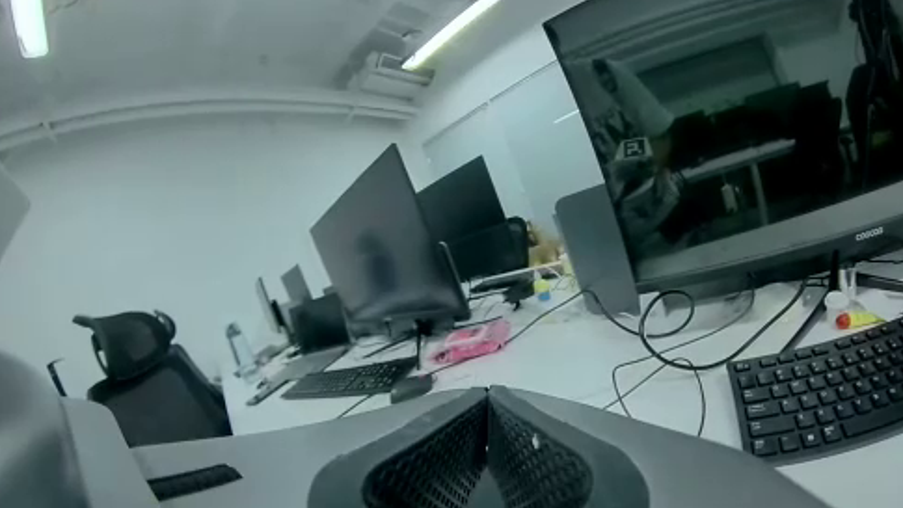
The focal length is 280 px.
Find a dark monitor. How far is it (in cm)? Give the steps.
Location: (382, 255)
Edges: (350, 186), (415, 320)
Size in pixels = √((415 - 350)² + (320 - 186)²) = 149 px
Physical size ≈ 36.1 cm
Depth = focal length · physical size / size in pixels = 280 · 36.1 / 149 = 67.8 cm
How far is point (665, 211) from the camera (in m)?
0.290
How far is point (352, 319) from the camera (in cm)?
89.0
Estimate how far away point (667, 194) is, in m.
0.284
